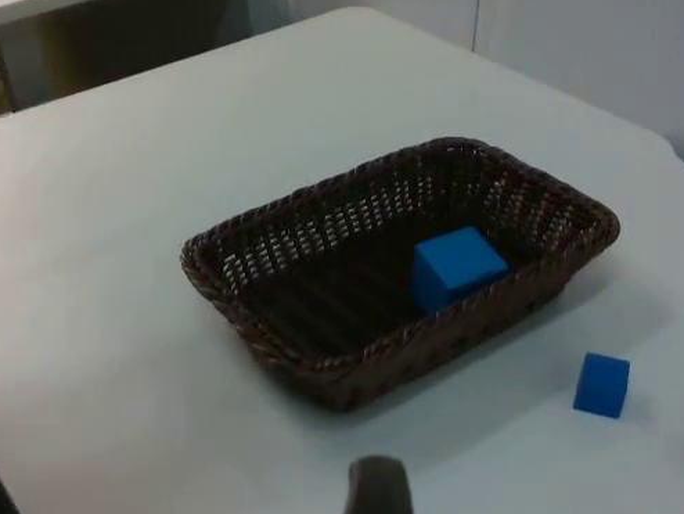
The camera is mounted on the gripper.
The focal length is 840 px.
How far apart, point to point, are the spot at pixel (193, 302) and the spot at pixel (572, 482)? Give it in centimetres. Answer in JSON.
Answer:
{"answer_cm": 31.3}
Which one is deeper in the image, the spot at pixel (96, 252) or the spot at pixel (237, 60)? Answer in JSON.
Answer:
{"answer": "spot at pixel (237, 60)"}
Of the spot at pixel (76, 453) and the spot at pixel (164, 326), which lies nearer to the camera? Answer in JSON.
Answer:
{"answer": "spot at pixel (76, 453)"}
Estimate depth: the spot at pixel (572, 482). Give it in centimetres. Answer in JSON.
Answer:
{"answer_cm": 53.0}
